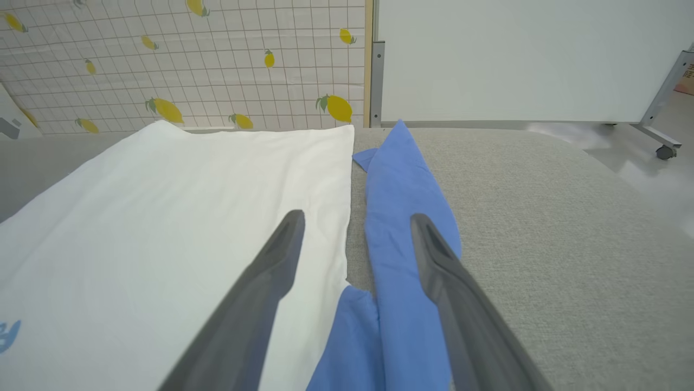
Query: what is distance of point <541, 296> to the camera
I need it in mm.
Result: Its depth is about 190 millimetres.
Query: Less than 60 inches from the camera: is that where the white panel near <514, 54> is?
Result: yes
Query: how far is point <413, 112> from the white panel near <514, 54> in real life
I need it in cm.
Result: Straight line: 39.1 centimetres.
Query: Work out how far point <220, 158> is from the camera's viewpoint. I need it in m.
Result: The depth is 0.336 metres.
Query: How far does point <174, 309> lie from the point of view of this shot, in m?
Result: The camera is 0.186 metres from point <174, 309>.
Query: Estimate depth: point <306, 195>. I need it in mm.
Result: About 274 millimetres from the camera.
